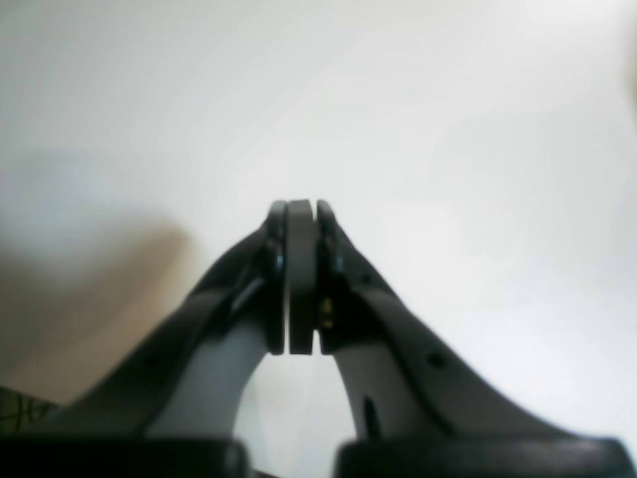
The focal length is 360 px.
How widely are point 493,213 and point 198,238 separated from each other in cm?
16.9

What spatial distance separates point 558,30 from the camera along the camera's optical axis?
0.773ft

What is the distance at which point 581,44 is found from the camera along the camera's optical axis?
23.4 centimetres

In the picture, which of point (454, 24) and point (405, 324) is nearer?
point (405, 324)

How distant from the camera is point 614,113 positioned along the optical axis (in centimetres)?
22.7

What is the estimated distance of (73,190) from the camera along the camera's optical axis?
20.1cm

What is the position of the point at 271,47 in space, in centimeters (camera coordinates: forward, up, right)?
(22.6, 12.0, -3.0)

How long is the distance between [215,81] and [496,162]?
177mm

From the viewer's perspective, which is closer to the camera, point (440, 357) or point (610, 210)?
point (440, 357)

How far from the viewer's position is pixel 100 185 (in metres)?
0.203

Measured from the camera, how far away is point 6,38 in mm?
219

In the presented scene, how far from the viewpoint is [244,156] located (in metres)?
0.213

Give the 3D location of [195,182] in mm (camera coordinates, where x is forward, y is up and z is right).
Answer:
(207, 33, -72)

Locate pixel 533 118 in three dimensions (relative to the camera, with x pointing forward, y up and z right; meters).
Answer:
(0.226, 0.073, 0.130)

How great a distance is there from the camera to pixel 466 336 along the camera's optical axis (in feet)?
0.636

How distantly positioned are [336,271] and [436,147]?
0.521 ft

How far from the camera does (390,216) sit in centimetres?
20.9

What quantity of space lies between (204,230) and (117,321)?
6.7cm

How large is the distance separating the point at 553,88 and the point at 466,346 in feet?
0.546

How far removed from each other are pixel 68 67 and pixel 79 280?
0.445 ft
